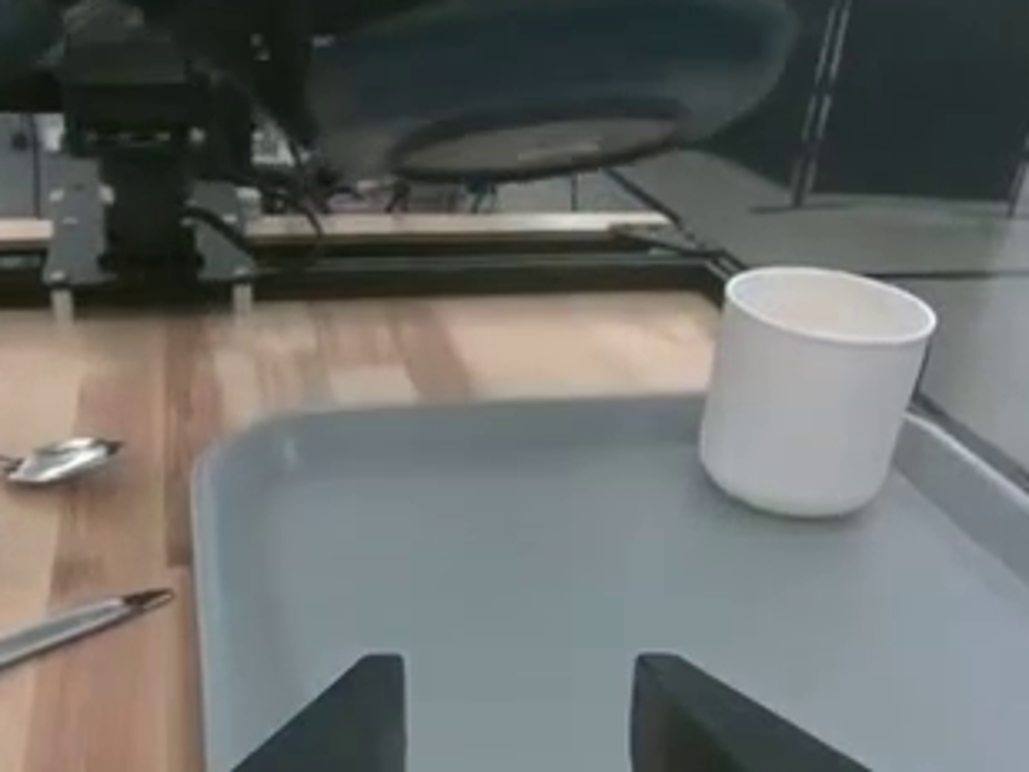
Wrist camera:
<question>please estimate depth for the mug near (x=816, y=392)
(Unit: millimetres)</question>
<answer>about 443 millimetres</answer>
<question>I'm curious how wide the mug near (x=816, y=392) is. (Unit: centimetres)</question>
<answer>about 8.0 centimetres</answer>
